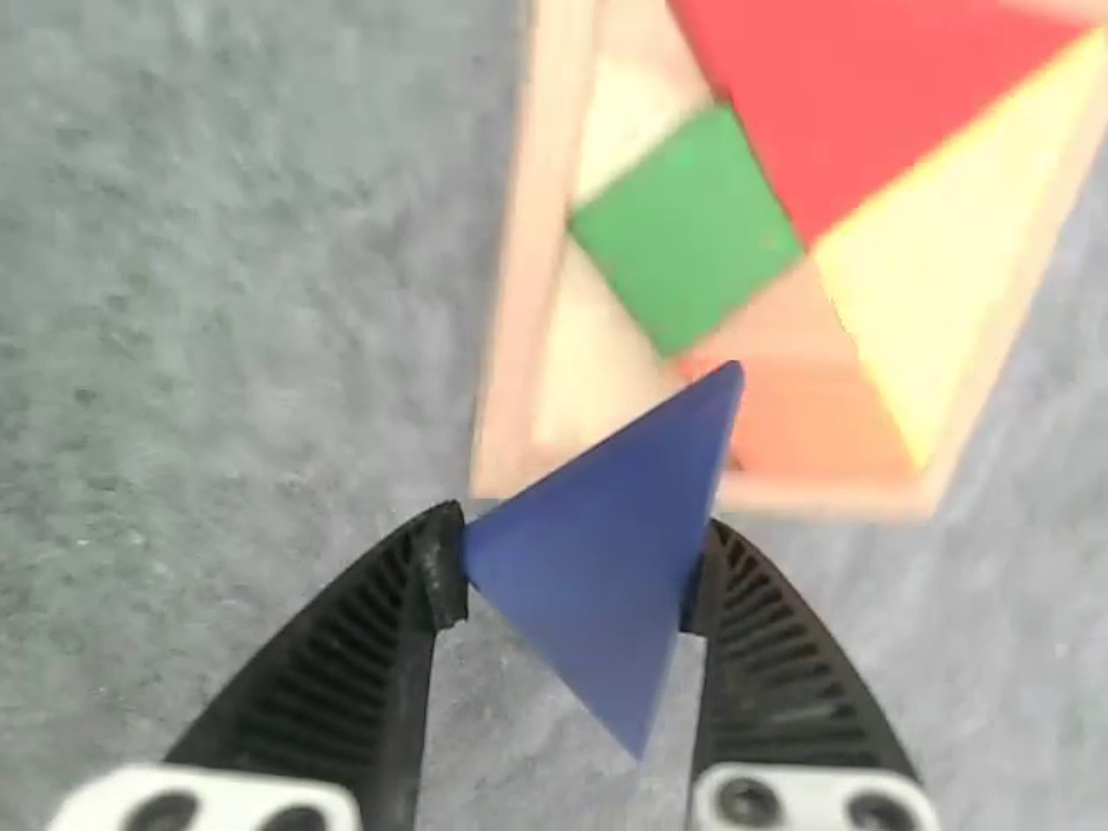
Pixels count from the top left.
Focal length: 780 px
In the real world, how wide is the green square, in millimeters? Number only.
=> 37
How far into the scene is the green square, counting from the camera, in millimeters? Number only.
=> 154
How far does the blue triangle lie from the point of view of this shot, in millimeters? Number only.
=> 120
